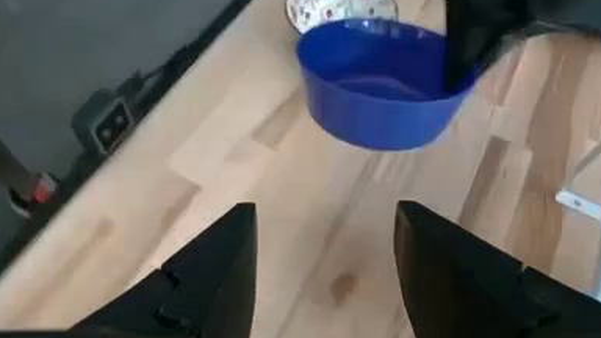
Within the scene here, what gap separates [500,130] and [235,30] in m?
0.316

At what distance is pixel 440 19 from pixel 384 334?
393 millimetres

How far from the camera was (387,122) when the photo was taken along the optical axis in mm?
285

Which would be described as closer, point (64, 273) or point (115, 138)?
point (64, 273)

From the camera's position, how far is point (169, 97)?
0.531 meters

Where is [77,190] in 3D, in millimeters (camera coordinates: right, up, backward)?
(-209, -20, -467)

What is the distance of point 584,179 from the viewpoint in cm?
50.7

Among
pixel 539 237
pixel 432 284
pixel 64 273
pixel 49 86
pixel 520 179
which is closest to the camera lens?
pixel 432 284

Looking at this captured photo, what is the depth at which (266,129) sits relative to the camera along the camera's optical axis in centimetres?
51.8

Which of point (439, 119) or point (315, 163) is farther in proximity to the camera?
point (315, 163)

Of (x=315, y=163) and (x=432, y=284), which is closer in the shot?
(x=432, y=284)

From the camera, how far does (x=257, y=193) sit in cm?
47.8

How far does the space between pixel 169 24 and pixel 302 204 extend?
58.62 inches

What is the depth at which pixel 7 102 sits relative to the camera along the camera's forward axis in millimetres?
1557

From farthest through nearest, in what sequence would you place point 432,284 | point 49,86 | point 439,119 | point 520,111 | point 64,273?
point 49,86, point 520,111, point 64,273, point 439,119, point 432,284

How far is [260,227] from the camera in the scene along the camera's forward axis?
461 millimetres

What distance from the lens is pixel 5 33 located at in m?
1.711

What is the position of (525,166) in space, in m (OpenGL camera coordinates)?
(0.225, 0.003, -0.514)

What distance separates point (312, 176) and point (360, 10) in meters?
0.220

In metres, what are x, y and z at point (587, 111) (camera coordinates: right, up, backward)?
(0.312, 0.063, -0.556)

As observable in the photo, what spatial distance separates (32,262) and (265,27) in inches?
13.92

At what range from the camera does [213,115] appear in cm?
52.2
